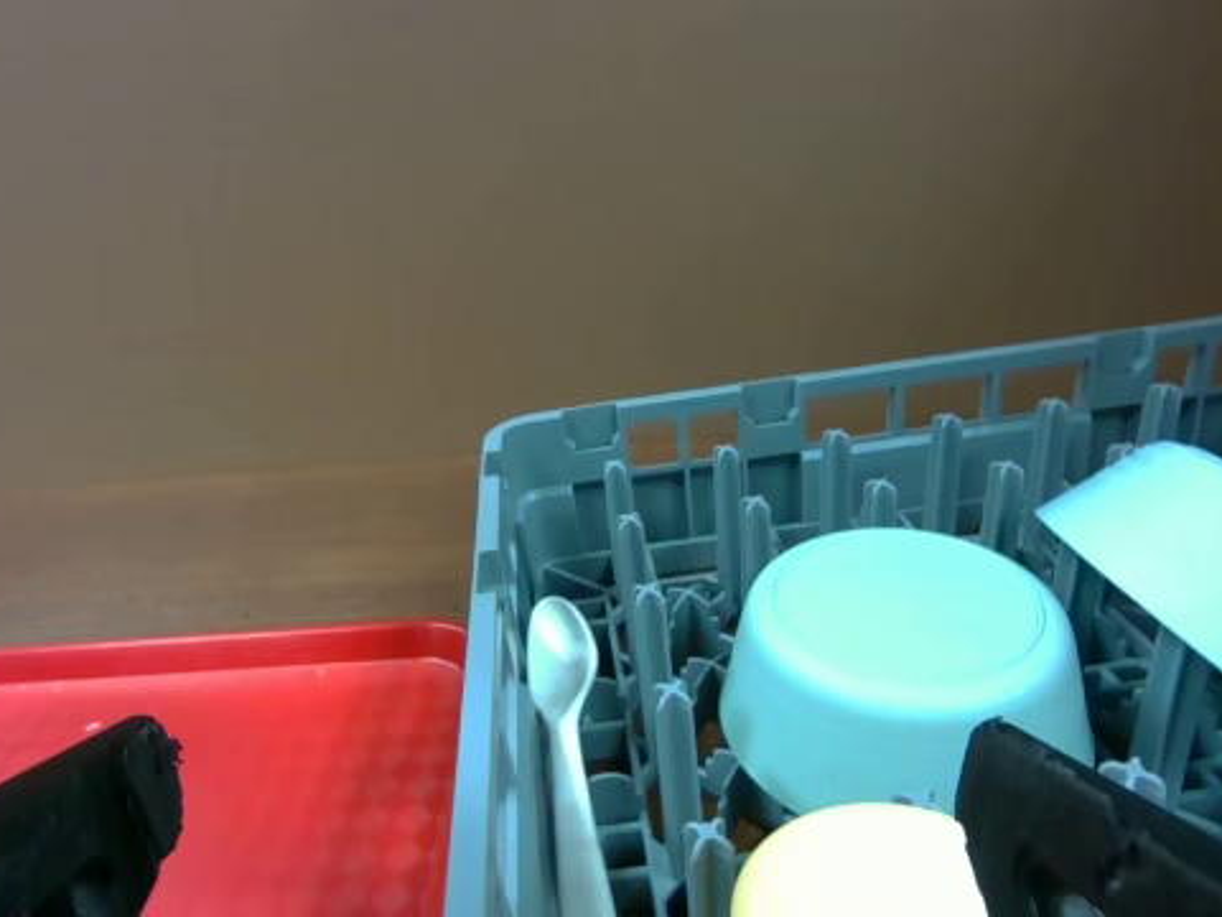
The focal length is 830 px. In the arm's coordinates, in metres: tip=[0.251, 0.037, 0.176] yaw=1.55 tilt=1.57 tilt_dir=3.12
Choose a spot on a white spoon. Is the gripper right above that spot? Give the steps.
White spoon: at (563, 739)
Where the gripper would land: below the picture
Offset right in the picture ≈ -0.021 m
Offset up in the picture ≈ 0.162 m
Picture right, in the arm's axes = (cos(yaw), sin(yaw)) = (cos(1.55), sin(1.55)) = (0.021, 1.000)
Picture up, in the arm's axes = (-sin(yaw), cos(yaw)) = (-1.000, 0.021)
Move = offset right * picture right + offset up * picture up = -0.021 * (0.021, 1.000) + 0.162 * (-1.000, 0.021) = (-0.162, -0.018) m
Target = tip + move = (0.251, 0.037) + (-0.162, -0.018) = (0.089, 0.019) m
Length of the move = sqrt((-0.162)^2 + (-0.018)^2) = 0.163 m
Lined up (within 0.02 m)? 0.163 >= 0.02, so no
